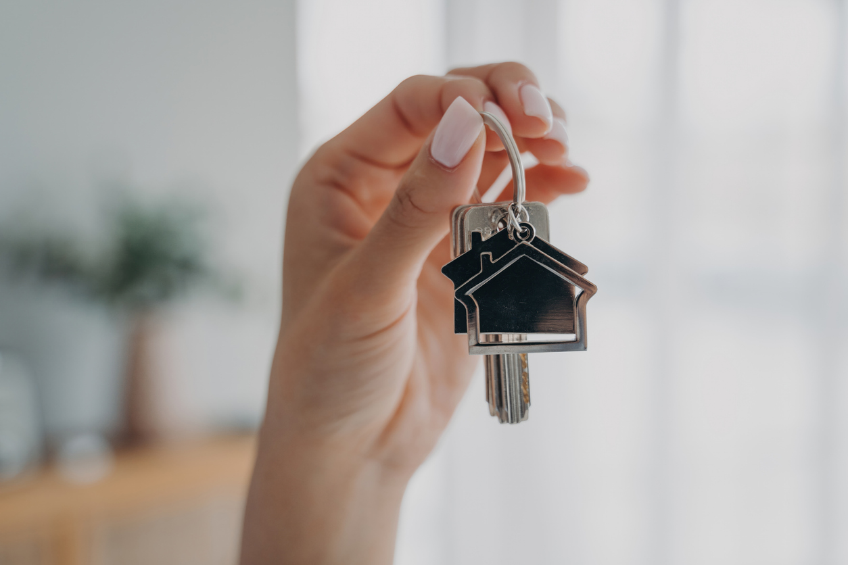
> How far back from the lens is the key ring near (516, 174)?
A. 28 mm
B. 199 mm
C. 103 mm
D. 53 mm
B. 199 mm
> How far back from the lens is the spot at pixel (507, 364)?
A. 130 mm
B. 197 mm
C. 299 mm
B. 197 mm
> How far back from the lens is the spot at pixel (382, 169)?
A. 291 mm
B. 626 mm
A. 291 mm
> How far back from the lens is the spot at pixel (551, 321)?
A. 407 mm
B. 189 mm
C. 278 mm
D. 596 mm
B. 189 mm
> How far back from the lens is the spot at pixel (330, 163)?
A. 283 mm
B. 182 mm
A. 283 mm
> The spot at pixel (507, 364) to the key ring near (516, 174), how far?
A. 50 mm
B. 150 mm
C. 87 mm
A. 50 mm
